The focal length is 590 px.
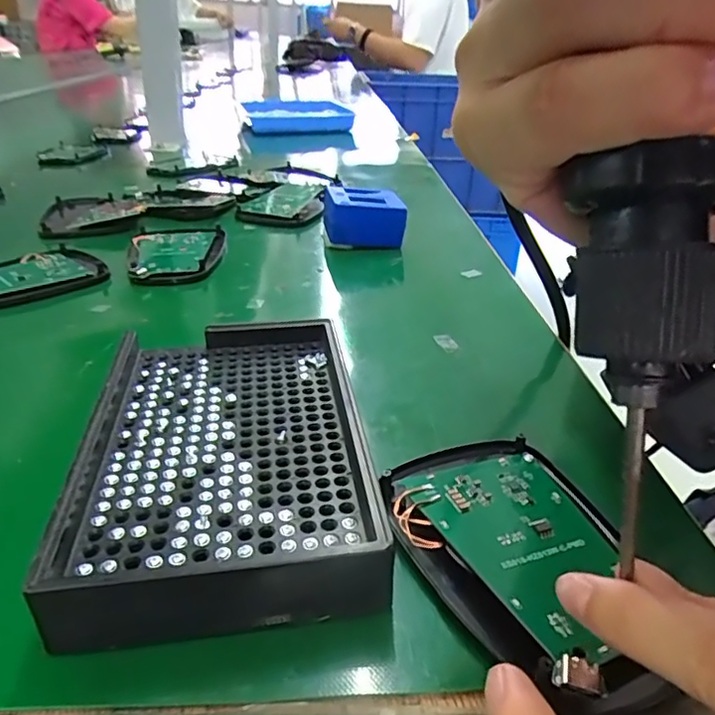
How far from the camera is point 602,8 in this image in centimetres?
9.6

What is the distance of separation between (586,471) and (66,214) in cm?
45.6

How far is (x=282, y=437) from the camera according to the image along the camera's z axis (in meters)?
0.205

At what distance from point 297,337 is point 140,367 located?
0.222 ft

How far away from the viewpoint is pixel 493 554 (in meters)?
0.169

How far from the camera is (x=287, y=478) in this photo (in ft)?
0.620

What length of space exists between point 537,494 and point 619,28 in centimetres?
13.9

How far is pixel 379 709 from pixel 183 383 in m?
0.142

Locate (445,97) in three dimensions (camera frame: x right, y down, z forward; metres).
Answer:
(0.270, -0.797, 1.812)

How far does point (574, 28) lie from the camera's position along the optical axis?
100 millimetres

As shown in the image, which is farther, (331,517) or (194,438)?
(194,438)

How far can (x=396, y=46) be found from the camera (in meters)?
2.220

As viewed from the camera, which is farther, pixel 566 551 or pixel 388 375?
pixel 388 375

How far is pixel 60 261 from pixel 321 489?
28.4cm

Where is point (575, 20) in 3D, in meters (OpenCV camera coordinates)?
(0.036, -0.056, 0.099)

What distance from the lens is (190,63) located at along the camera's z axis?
245.0 cm

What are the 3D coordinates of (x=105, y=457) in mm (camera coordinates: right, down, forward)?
(-84, 33, 196)

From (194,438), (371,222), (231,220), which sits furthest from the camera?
(231,220)

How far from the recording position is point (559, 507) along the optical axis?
0.615ft

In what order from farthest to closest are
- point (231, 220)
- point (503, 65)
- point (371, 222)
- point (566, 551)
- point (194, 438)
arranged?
point (231, 220)
point (371, 222)
point (194, 438)
point (566, 551)
point (503, 65)

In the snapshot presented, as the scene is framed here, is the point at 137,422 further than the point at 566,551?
Yes

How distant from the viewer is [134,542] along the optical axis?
16.5cm

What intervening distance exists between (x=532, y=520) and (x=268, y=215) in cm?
36.0
